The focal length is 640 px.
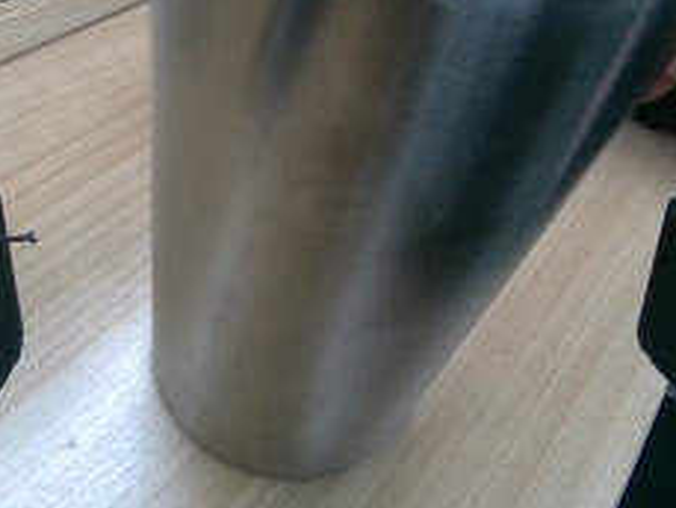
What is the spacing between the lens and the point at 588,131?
9.7 cm

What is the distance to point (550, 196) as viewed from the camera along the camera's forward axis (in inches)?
4.33

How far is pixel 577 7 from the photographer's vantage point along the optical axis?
2.99 inches

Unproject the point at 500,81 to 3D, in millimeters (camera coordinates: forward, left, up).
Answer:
(83, -21, 22)

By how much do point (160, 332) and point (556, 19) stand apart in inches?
5.05

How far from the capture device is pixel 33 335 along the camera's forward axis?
0.197 metres

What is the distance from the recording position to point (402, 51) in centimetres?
8.0

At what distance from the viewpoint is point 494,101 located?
0.085 meters

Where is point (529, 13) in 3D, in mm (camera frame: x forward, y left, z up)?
(76, -22, 28)

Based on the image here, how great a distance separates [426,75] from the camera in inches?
3.23

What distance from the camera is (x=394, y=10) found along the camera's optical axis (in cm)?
7.6

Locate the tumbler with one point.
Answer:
(402, 152)
